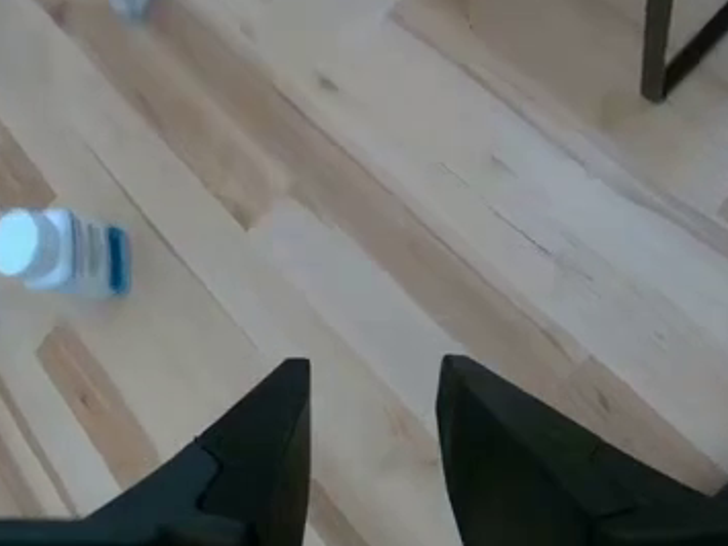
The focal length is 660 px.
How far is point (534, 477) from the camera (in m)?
0.068
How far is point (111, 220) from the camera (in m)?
0.468
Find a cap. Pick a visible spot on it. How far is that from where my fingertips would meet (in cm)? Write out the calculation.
Where the fingertips would meet: at (382, 390), depth: about 10.9 cm
Cap: at (25, 241), depth: about 38.4 cm
Ahead = object depth - fingertip depth = 38.4 - 10.9 = 27.5 cm
Right of the fingertips: about -18.1 cm
Down from the fingertips: about -3.9 cm
Distance = sqrt(ahead^2 + right^2 + down^2) = sqrt(27.5^2 + (-18.1)^2 + (-3.9)^2) = 33.2 cm
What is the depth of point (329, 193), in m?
0.402
